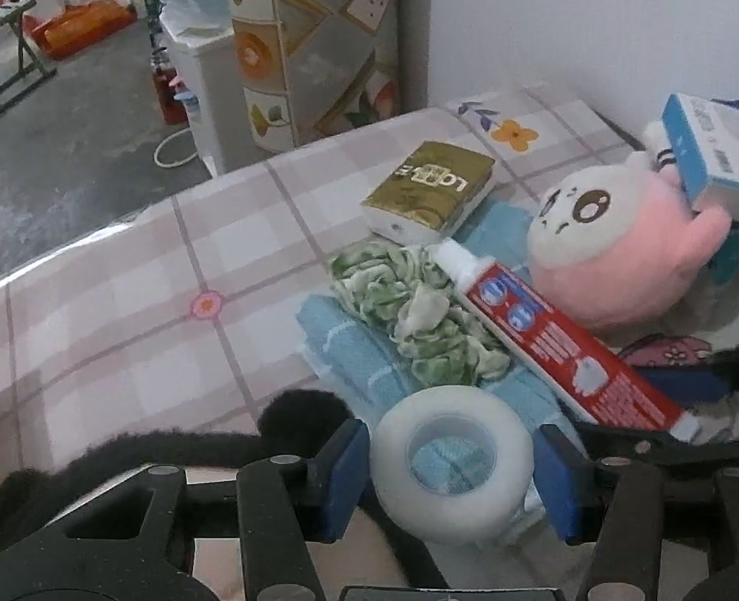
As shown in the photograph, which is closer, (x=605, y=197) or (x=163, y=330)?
(x=605, y=197)

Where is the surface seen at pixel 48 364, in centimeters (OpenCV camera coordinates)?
(-19.6, 3.7, 29.6)

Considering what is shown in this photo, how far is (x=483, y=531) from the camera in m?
0.12

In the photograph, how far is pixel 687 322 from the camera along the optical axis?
27.4cm

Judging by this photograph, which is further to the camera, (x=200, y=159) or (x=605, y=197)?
(x=200, y=159)

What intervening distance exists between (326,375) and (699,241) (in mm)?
180

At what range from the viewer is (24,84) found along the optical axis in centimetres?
155.3

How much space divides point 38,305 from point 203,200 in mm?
135

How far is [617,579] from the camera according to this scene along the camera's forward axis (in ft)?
0.19

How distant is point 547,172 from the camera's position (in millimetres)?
360

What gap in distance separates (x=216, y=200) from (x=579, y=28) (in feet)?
1.05

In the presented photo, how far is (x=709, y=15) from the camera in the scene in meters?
0.28

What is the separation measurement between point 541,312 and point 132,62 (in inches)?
67.18

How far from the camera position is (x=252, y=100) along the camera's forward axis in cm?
67.4

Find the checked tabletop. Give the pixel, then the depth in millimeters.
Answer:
(153, 291), 320 millimeters

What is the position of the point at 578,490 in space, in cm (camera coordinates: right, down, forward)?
(3.8, 3.6, 9.5)

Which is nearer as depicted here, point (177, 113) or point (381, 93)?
point (381, 93)

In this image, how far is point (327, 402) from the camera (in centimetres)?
19.8
